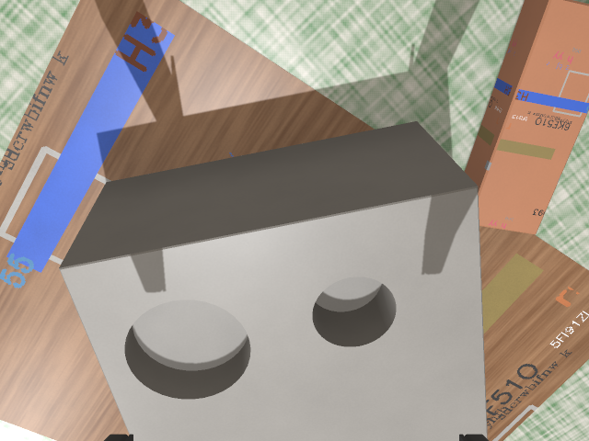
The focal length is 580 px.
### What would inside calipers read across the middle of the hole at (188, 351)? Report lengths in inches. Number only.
1.9

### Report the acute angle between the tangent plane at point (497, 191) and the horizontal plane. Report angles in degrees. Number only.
0

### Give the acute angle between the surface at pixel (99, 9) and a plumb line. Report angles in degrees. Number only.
90

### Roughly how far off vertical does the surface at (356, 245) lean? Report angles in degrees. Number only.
90

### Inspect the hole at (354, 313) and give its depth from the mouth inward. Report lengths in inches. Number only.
0.9

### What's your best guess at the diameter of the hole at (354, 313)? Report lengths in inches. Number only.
1.3

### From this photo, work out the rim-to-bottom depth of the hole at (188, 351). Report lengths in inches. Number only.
0.7

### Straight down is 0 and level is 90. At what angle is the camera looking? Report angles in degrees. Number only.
27

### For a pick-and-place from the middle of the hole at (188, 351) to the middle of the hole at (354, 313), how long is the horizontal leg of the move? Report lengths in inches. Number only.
2.6

